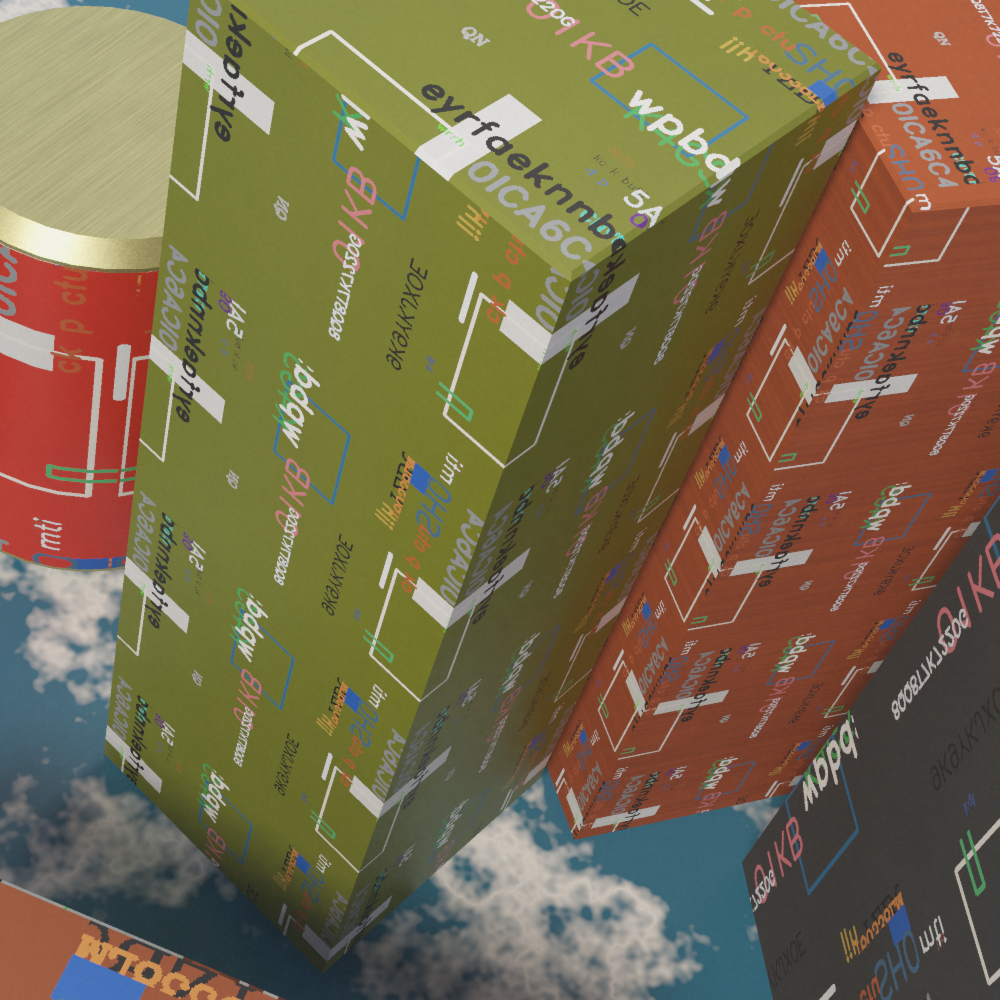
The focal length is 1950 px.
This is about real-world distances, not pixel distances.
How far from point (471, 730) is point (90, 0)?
303 mm

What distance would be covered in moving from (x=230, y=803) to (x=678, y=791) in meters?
0.103

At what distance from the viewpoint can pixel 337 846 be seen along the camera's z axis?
0.368 m

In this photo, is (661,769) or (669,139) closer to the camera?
(669,139)

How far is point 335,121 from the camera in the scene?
254 mm

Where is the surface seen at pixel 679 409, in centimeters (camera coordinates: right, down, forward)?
(2.9, -1.5, 31.9)

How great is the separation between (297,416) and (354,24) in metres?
0.066

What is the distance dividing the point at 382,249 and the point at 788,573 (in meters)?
0.131

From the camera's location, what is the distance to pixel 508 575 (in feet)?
1.010

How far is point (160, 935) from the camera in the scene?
1.324 feet

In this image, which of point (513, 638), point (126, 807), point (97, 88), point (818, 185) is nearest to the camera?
point (818, 185)

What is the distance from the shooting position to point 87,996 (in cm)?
29.3

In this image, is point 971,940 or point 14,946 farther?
point 971,940

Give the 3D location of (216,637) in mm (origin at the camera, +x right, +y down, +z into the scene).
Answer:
(-52, 25, 357)

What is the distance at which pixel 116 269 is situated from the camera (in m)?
0.368

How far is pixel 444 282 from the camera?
25.6 cm

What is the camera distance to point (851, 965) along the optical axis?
0.386 metres

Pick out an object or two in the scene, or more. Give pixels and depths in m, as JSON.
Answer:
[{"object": "box", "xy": [433, 399], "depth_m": 0.272}]
